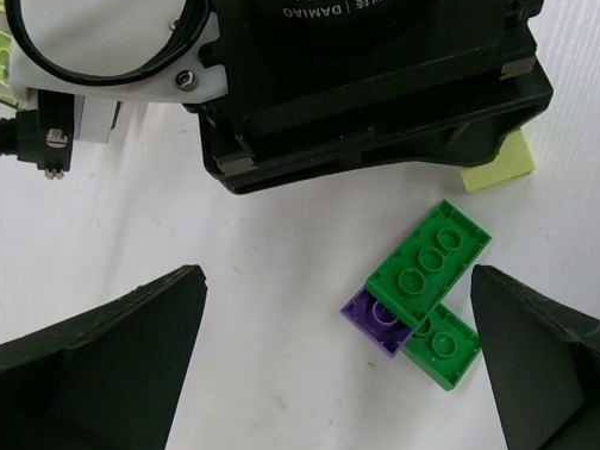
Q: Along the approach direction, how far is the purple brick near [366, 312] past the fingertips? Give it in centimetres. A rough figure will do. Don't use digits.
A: two centimetres
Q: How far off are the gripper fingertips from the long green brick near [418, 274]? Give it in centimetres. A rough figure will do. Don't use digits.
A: eight centimetres
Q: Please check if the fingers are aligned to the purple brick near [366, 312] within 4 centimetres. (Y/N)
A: N
